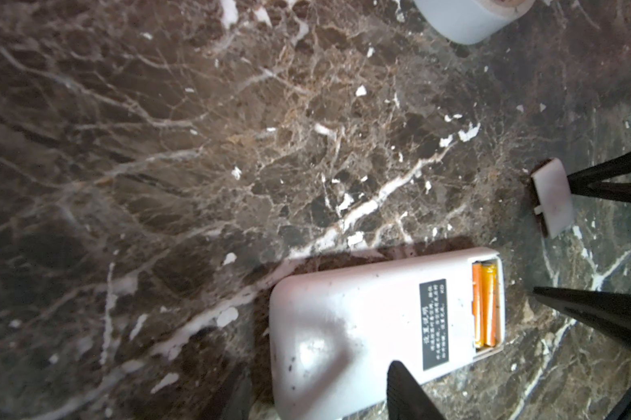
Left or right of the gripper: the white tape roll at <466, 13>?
right
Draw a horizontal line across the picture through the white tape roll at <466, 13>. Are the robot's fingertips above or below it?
below
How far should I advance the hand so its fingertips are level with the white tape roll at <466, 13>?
108 millimetres
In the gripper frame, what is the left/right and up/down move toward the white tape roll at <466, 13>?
80 millimetres right, 115 millimetres up
